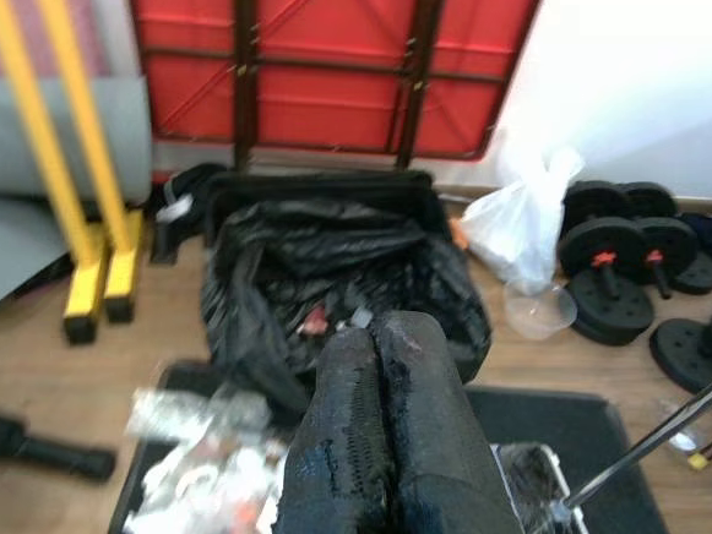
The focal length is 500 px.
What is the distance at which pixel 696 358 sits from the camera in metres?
1.123

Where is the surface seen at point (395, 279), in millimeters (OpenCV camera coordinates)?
(84, 27, 1059)

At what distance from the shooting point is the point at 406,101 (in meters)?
1.107

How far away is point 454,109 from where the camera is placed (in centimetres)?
119.0

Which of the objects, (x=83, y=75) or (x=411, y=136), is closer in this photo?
(x=83, y=75)

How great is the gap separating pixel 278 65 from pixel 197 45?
0.567 feet

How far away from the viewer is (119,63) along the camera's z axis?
1.102 meters

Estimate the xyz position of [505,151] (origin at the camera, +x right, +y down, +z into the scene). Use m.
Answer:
(0.379, -0.293, 1.256)

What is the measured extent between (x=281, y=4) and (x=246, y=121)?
0.825 ft

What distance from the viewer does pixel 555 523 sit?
78.1cm

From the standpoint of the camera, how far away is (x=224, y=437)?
2.704 ft

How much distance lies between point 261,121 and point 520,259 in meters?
0.705

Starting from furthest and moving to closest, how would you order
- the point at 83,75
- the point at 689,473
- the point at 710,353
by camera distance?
the point at 710,353
the point at 689,473
the point at 83,75

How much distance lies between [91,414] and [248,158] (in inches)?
24.93

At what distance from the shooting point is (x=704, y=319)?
1.274 meters

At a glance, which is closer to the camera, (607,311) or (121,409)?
(121,409)

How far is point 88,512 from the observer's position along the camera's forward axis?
78.3 cm

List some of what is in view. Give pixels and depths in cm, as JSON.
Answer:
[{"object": "black rubbish bag", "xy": [319, 272], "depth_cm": 98.4}]
